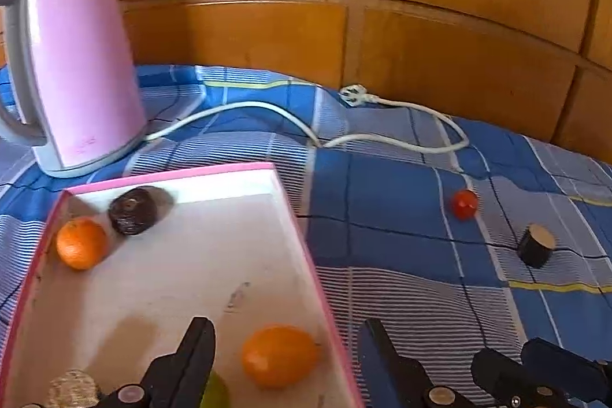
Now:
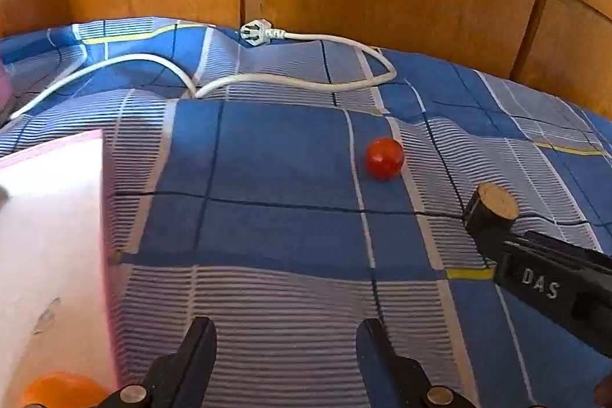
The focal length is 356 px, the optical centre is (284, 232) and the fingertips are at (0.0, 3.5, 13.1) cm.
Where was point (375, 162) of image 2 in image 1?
[459, 207]
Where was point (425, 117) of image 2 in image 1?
[489, 175]
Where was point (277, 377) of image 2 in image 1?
[414, 337]
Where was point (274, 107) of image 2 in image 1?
[382, 160]
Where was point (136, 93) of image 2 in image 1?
[278, 137]
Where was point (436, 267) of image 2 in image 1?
[501, 279]
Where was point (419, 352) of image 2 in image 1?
[495, 329]
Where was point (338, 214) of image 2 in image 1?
[436, 241]
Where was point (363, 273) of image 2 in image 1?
[456, 279]
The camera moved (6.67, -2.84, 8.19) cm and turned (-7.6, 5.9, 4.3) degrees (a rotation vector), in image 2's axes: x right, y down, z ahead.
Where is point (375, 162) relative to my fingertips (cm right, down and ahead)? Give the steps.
Same point in image 1: (459, 207)
Lens distortion: too large to triangulate
Depth by eye ≈ 22.5 cm
Right of the camera ≈ 5.9 cm
Down from the camera ≈ -4.5 cm
Offset = (right, down, depth) - fingertips = (5.9, -4.5, 22.5) - (0.0, 3.5, 13.1) = (5.9, -8.0, 9.4) cm
Between the fingers? no
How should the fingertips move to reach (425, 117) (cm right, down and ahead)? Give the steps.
Same point in image 1: (489, 175)
Lens distortion: too large to triangulate
Depth by eye ≈ 27.8 cm
Right of the camera ≈ 12.1 cm
Down from the camera ≈ -9.9 cm
Offset = (right, down, depth) - fingertips = (12.1, -9.9, 27.8) - (0.0, 3.5, 13.1) = (12.1, -13.4, 14.7) cm
Between the fingers? no
